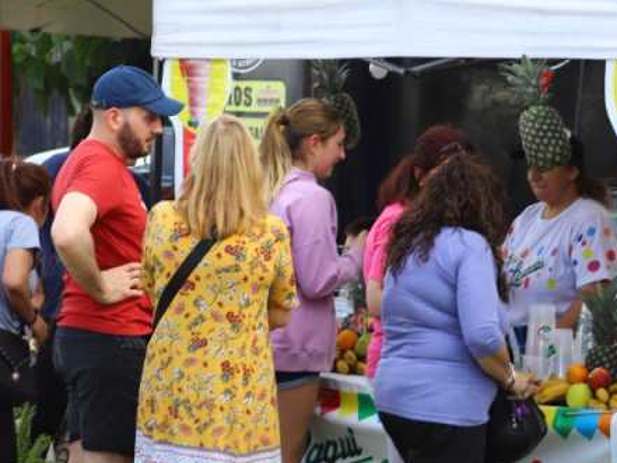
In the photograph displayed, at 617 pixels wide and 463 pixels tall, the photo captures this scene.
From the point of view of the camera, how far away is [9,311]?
1410 cm

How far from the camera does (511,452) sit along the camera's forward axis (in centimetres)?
1269

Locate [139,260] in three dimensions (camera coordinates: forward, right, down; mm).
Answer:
(13263, -557, 97)

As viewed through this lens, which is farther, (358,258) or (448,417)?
(358,258)

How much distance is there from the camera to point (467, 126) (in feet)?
78.4

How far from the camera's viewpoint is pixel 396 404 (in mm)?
12442

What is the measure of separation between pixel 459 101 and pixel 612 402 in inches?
414

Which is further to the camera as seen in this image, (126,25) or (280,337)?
(126,25)

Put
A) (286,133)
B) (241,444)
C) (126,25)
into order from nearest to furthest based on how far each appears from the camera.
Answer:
(241,444) → (286,133) → (126,25)

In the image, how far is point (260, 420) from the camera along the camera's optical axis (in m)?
12.1

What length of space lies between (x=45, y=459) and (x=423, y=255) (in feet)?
16.6

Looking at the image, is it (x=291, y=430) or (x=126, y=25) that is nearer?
(x=291, y=430)

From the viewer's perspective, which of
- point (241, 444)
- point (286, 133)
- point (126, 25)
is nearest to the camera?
point (241, 444)

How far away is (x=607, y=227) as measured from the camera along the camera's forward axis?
50.3 ft

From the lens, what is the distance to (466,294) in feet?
39.9

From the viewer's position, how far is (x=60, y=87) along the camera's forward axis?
3224 cm

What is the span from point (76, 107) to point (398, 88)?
9.22 metres

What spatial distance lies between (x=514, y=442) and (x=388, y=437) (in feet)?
3.12

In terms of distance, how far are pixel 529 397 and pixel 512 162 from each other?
10.5m

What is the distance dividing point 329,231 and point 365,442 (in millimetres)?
993

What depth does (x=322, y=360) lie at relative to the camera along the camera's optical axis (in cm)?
1389

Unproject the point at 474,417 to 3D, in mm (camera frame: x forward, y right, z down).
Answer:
(12362, 510, 570)

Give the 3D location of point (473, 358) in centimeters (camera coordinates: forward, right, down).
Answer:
(1234, 50, 39)
